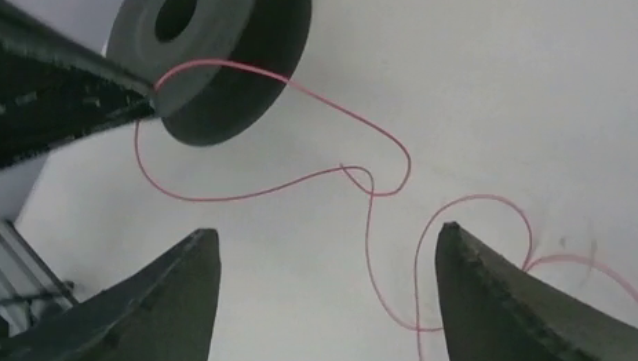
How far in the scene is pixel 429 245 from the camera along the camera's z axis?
14.43 inches

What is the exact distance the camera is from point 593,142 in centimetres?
32.3

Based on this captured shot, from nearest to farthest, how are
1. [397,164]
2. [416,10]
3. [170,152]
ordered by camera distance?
1. [397,164]
2. [416,10]
3. [170,152]

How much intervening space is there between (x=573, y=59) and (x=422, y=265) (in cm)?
15.4

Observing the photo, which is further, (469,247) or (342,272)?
(342,272)

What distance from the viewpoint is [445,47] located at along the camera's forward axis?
0.404m

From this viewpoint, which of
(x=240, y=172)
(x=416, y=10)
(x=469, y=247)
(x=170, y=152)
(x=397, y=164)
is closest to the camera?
(x=469, y=247)

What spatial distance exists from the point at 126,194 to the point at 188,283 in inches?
19.98

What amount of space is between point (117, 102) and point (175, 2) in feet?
1.052

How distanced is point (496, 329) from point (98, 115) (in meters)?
0.195

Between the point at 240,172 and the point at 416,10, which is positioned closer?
the point at 416,10

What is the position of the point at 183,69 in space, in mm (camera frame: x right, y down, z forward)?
(-110, -91, 473)

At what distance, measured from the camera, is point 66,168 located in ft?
2.247

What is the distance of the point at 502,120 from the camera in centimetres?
36.1

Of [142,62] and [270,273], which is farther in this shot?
[142,62]

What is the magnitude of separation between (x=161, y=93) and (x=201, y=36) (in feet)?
0.188

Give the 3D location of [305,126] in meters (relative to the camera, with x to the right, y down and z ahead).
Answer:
(-0.012, -0.045, 0.465)

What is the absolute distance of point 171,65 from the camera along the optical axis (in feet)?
1.597

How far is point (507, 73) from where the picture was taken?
0.368 meters

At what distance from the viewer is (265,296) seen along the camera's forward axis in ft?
1.434

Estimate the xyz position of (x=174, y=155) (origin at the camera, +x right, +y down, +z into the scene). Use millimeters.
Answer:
(-139, -26, 562)

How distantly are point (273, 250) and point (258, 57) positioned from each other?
160 mm

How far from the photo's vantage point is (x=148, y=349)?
90 mm
